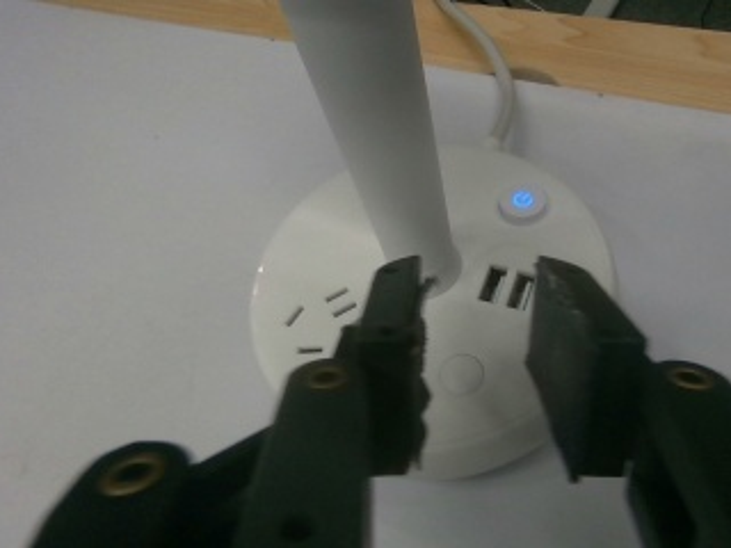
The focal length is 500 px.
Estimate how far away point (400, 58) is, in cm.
9.1
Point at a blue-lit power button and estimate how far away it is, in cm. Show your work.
Pixel: (524, 199)
Endpoints: (499, 204), (547, 204)
Span in the image = 547 - 499 = 48 px
Real span ≈ 1.5 cm
Distance from the camera = focal length · real span / span in the image = 500 · 1.5 / 48 = 15.6 cm
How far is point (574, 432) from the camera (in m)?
0.080
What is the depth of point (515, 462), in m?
0.148
